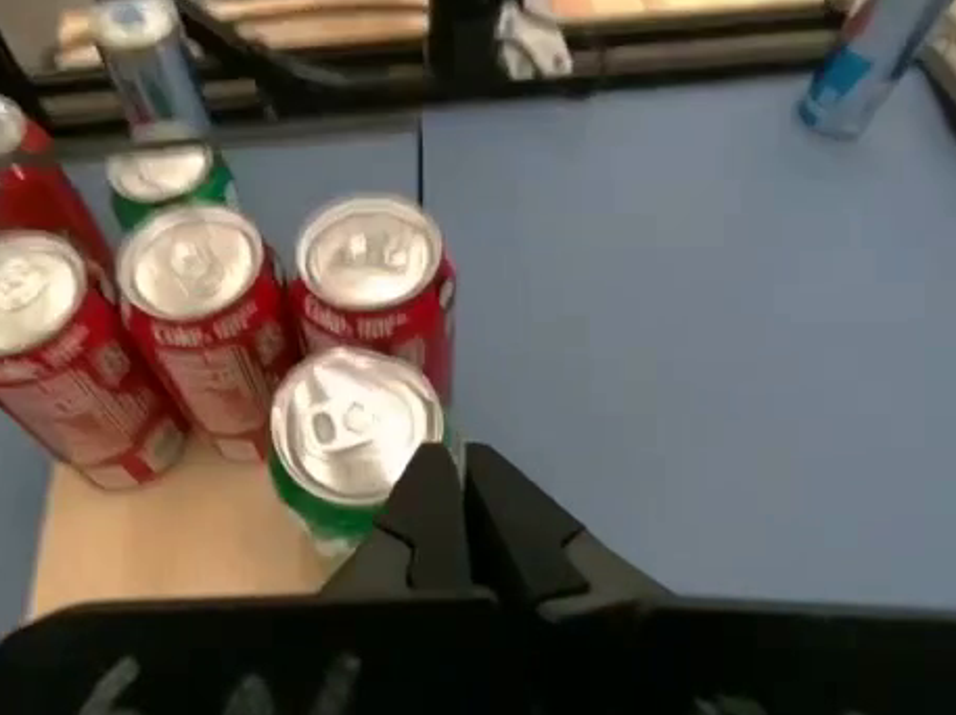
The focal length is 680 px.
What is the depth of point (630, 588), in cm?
6.2
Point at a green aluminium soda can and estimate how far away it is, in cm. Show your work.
Pixel: (358, 410)
Opposite edges: (278, 496), (424, 376)
Size in pixels = √((424 − 278)² + (496 − 376)²) = 189 px
True size ≈ 6.0 cm
Distance from the camera = focal length × true size ÷ size in pixels = 680 × 6.0 ÷ 189 = 21.6 cm
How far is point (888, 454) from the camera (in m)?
0.382
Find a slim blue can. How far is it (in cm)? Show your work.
Pixel: (894, 19)
Opposite edges: (846, 26), (907, 66)
Size in pixels = √((907 − 846)² + (66 − 26)²) = 73 px
True size ≈ 4.9 cm
Distance from the camera = focal length × true size ÷ size in pixels = 680 × 4.9 ÷ 73 = 45.6 cm
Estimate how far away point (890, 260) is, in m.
0.454
